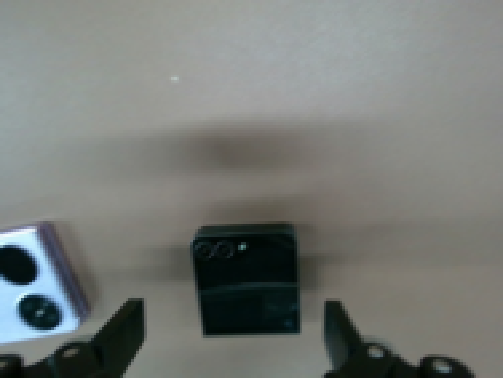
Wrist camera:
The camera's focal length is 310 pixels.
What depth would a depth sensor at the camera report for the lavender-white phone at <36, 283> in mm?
roughly 215 mm

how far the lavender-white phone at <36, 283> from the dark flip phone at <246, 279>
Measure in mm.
roughly 150 mm

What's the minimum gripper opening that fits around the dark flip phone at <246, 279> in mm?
roughly 68 mm

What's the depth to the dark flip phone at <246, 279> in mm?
roughly 207 mm

